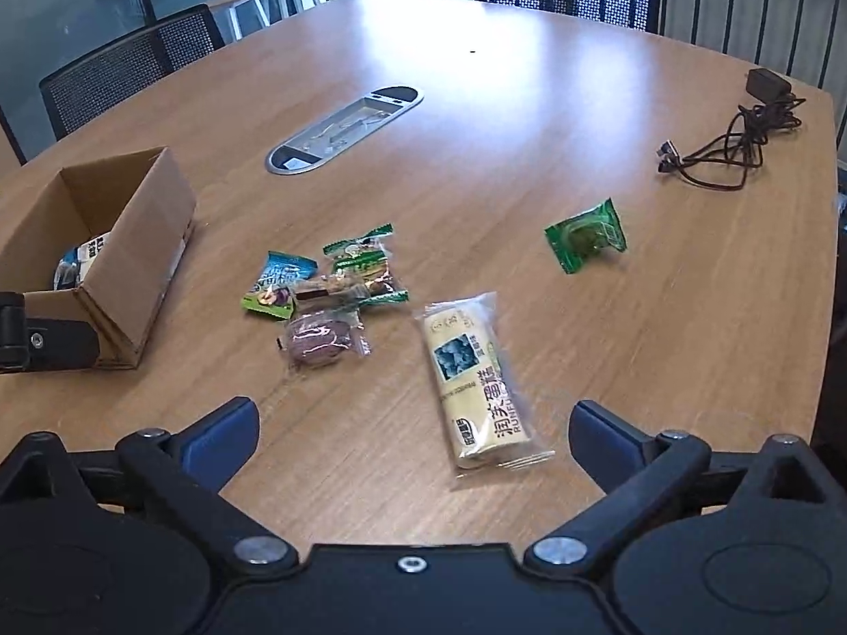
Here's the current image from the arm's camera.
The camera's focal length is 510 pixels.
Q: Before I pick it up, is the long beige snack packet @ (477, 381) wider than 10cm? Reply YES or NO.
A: NO
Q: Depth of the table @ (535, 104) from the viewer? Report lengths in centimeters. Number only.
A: 61.7
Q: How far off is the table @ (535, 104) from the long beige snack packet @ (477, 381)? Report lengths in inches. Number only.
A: 17.3
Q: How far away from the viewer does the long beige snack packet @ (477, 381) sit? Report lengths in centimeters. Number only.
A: 30.9
